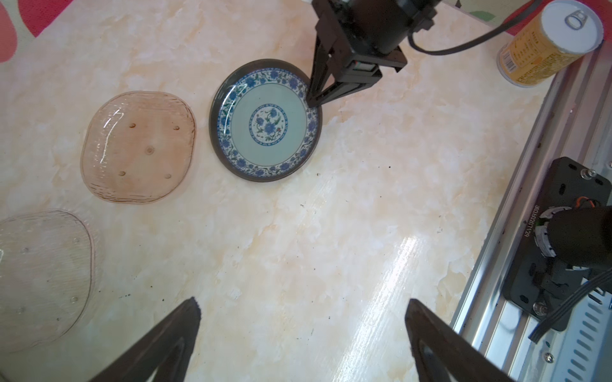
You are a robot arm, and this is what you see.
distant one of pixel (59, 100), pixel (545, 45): Pixel (59, 100).
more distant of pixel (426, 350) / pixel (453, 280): Pixel (453, 280).
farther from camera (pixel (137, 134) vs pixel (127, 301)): Pixel (137, 134).
